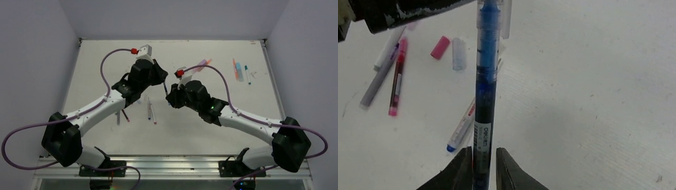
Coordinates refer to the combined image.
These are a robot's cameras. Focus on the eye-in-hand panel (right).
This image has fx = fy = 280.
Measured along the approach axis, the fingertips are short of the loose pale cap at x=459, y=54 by 20 cm.
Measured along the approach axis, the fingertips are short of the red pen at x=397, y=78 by 19 cm.
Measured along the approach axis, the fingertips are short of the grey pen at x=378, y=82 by 19 cm.
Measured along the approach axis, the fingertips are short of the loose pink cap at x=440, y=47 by 21 cm.
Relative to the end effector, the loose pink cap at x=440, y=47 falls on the left.
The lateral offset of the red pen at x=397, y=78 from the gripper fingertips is 12 cm left.
